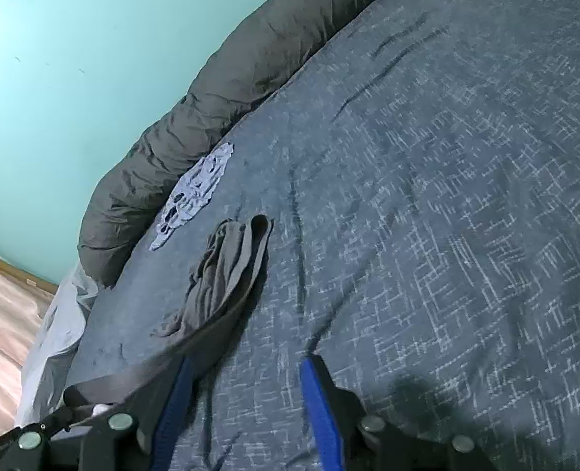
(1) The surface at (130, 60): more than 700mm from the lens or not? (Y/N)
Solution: Y
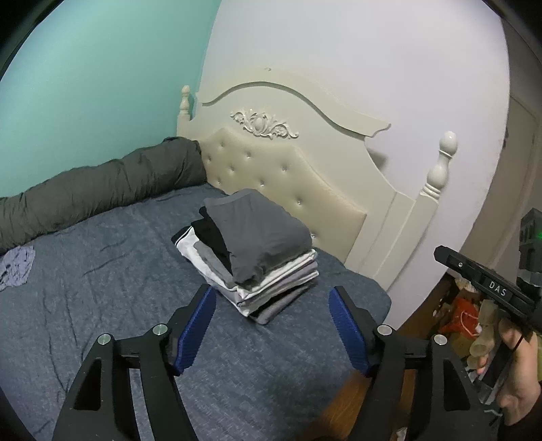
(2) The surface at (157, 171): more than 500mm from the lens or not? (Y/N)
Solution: Y
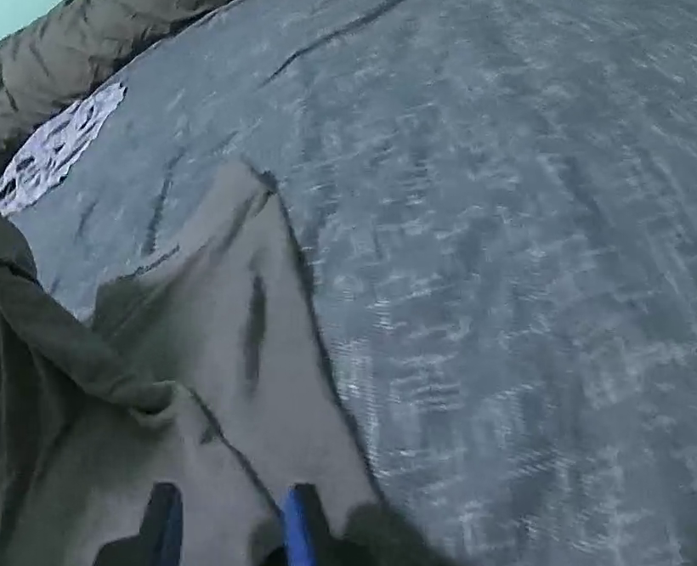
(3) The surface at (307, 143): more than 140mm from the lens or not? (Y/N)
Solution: Y
